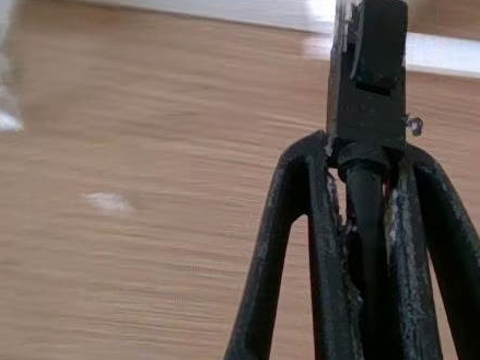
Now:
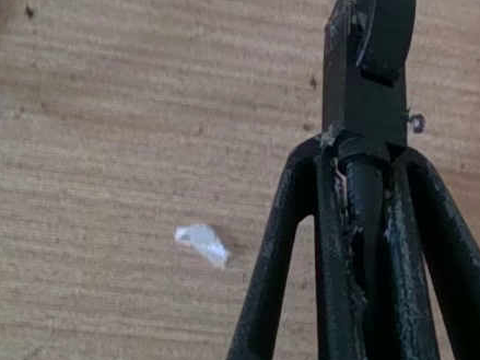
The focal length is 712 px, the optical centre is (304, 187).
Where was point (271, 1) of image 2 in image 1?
[159, 66]
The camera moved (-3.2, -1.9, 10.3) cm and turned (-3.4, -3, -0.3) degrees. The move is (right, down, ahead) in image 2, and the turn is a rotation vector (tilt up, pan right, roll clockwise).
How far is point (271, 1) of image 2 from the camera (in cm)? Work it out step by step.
Same point in image 1: (159, 66)
Lens distortion: small
Without the rotation = (159, 66) rotated by (3.4, 3, 0.3) degrees = (197, 23)
Disparity in x = 197 - 271 = -74 px
Pixels from centre = 197 - 304 = -107 px
Depth = (focal length * move right - pixels from centre * move ahead) / disparity = (712 * (-3.2) - (-107) * 10.3) / (-74) = (-2278.4 - (-1102.1)) / (-74) = -1176.3 / (-74) = 15.9 cm
